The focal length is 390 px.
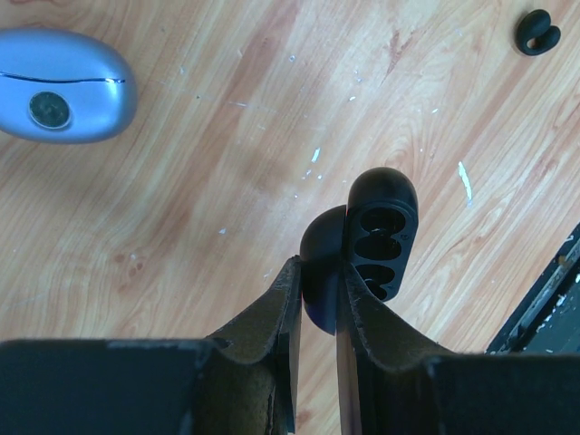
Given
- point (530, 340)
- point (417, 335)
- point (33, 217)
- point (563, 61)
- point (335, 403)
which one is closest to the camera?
point (417, 335)

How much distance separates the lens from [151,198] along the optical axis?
0.220 m

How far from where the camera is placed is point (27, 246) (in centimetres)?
21.6

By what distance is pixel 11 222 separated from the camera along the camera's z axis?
8.32 inches

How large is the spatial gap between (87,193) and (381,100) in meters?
0.169

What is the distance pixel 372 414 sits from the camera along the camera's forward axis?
5.7 cm

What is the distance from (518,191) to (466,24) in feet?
0.394

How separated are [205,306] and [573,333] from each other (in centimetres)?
31.4

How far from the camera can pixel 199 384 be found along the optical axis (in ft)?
0.107

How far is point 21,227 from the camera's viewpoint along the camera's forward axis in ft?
0.699

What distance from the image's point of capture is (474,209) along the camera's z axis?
10.32 inches

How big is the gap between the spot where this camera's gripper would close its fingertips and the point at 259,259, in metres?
0.100

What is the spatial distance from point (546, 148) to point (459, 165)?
0.228 ft

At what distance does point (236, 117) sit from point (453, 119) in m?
0.133

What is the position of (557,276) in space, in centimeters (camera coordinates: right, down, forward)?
(22.2, 4.9, 30.4)

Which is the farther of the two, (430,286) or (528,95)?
(430,286)

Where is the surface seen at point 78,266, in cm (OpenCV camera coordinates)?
(-11.6, 2.7, 22.5)

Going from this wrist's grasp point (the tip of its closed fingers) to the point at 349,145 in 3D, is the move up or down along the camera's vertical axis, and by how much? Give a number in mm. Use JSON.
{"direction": "up", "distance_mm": 62}

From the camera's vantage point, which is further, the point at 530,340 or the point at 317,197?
the point at 530,340

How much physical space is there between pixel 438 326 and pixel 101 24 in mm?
283

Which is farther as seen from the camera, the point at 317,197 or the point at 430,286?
the point at 430,286

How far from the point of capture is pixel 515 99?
241 mm

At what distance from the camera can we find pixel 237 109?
0.700 ft

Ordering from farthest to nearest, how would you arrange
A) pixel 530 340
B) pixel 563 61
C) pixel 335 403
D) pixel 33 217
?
pixel 530 340 → pixel 335 403 → pixel 563 61 → pixel 33 217

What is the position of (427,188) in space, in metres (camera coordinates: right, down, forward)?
(0.090, -0.019, 0.250)

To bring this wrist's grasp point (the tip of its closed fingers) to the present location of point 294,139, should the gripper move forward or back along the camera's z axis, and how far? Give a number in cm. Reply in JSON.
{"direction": "forward", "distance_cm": 7.5}

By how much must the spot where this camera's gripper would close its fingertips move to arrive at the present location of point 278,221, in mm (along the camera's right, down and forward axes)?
(-18, -16, 90)
